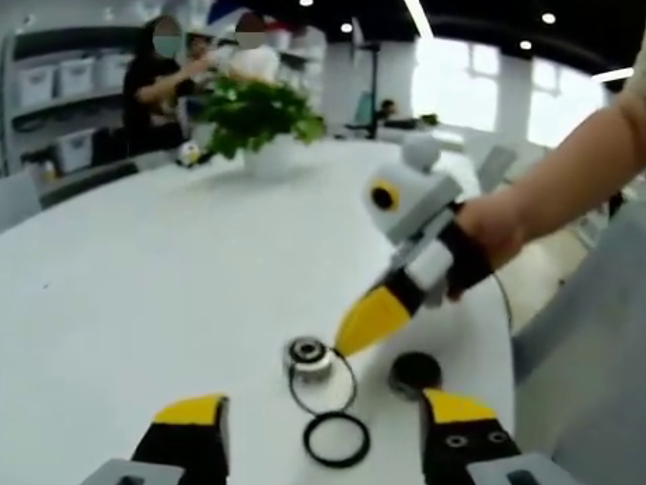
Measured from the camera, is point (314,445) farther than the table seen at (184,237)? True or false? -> False
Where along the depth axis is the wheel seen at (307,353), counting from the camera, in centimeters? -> Depth: 22.7 cm.
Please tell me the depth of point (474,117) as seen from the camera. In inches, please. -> Roughly 162.7 in.
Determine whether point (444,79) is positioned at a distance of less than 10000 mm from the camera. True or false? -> True
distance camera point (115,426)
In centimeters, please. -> Point (115,426) sits about 15.6 cm away.
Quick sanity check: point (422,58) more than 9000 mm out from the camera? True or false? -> False
